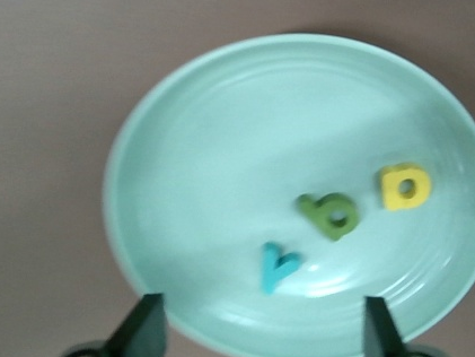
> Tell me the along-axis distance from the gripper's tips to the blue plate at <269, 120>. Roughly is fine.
7 centimetres
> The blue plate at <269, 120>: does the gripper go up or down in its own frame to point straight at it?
up
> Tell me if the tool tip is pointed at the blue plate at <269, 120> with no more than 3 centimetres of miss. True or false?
false
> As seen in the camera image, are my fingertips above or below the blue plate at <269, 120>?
below
